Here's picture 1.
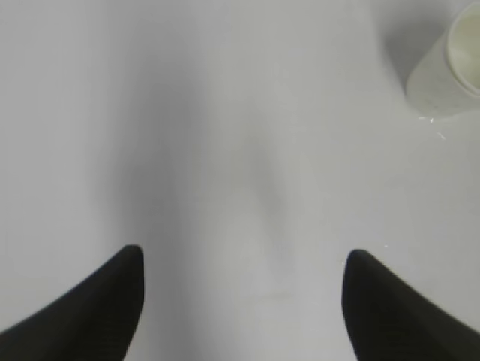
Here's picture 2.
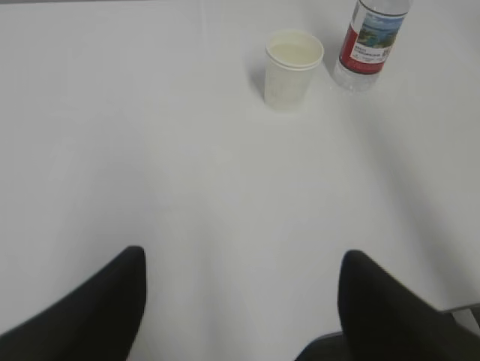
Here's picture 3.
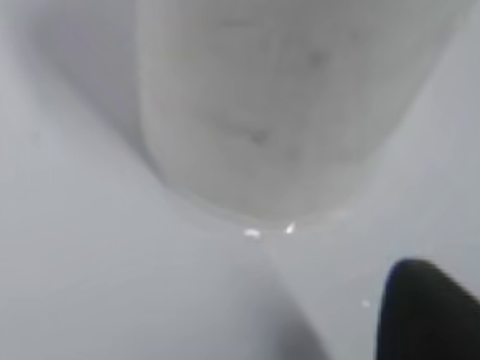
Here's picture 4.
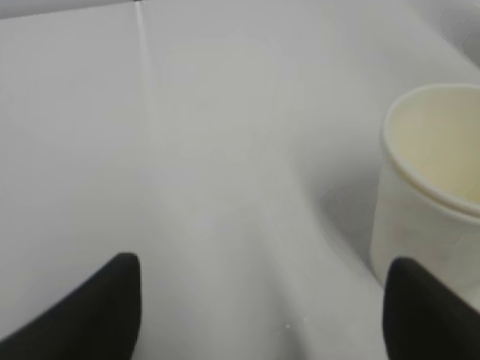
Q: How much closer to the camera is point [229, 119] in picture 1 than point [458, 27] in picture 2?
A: 0.341 m.
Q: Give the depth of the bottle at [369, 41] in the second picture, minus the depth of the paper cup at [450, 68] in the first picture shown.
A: 0.221 m.
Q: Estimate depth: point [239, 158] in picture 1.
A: 0.320 m.
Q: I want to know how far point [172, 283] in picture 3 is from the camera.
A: 0.148 m.
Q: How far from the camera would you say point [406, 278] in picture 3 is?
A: 0.117 m.
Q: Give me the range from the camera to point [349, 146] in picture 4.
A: 0.291 m.
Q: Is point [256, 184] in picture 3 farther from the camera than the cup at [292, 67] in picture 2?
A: No.
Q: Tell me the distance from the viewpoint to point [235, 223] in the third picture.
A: 0.159 m.
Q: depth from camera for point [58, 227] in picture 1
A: 0.315 m.
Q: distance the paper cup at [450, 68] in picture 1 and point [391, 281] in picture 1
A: 0.202 m.
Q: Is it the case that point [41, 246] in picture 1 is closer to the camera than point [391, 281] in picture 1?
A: No.
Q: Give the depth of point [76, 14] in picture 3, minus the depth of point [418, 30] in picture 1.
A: -0.139 m.
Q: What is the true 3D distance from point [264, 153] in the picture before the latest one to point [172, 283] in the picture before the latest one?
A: 0.029 m.
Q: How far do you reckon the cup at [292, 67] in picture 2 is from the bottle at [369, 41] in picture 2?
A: 0.115 m.
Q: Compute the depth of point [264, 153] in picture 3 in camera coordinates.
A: 0.147 m.
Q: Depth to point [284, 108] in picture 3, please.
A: 0.138 m.
